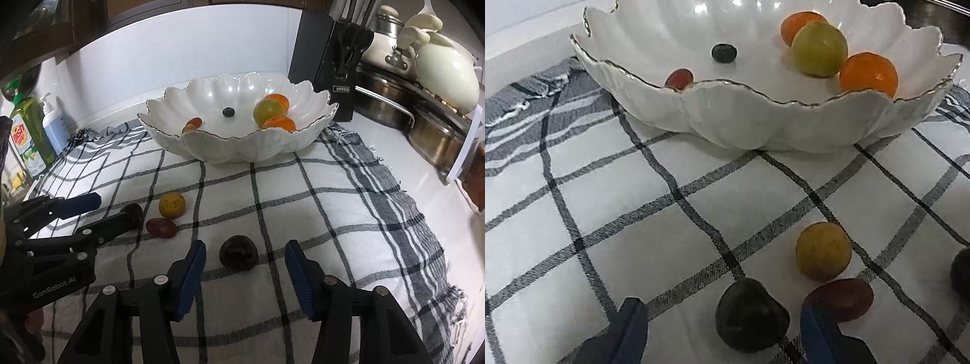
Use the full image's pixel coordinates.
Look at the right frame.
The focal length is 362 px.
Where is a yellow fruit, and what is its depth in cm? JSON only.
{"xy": [823, 249], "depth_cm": 15.3}
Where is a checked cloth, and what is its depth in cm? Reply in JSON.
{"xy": [492, 225], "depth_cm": 18.5}
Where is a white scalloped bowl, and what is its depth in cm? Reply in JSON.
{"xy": [786, 120], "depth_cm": 16.1}
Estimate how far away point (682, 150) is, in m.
0.23
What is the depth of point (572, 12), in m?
0.30
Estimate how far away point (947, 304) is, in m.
0.15
